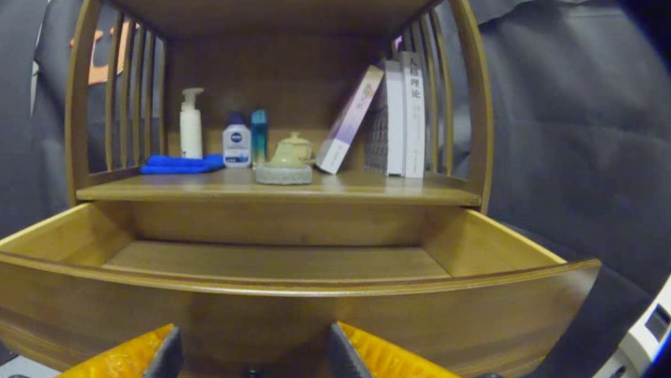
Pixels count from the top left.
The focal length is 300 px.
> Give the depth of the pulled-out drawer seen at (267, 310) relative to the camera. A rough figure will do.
13 centimeters
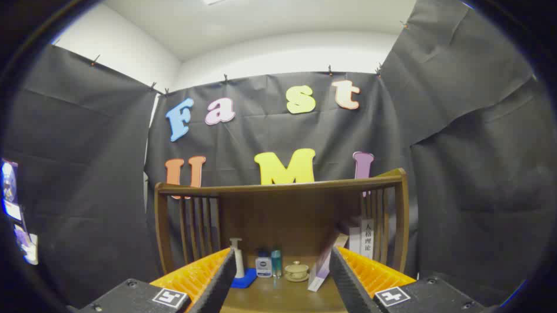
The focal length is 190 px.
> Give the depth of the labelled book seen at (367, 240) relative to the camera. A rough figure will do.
44 centimeters
